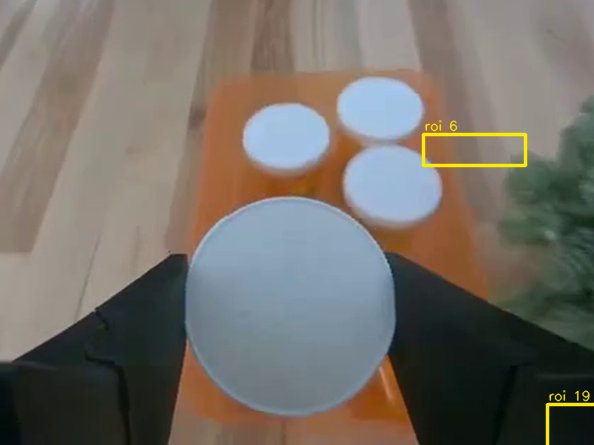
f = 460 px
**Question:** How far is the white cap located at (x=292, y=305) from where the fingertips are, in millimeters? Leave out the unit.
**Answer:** 15

